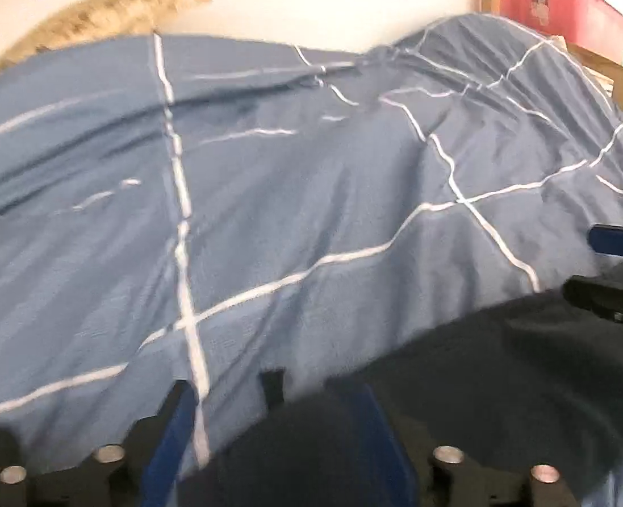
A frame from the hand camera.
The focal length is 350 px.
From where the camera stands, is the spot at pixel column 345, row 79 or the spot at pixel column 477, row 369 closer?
the spot at pixel column 477, row 369
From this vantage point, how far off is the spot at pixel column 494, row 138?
roughly 46.5 cm
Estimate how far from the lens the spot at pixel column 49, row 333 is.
roughly 23.5 cm
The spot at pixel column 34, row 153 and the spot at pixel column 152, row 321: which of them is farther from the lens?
the spot at pixel column 34, row 153
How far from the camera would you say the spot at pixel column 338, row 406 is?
roughly 18.9 cm
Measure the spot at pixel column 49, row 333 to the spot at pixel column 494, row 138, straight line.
roughly 60.7 cm
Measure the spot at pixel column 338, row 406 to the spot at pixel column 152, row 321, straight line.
roughly 15.0 cm
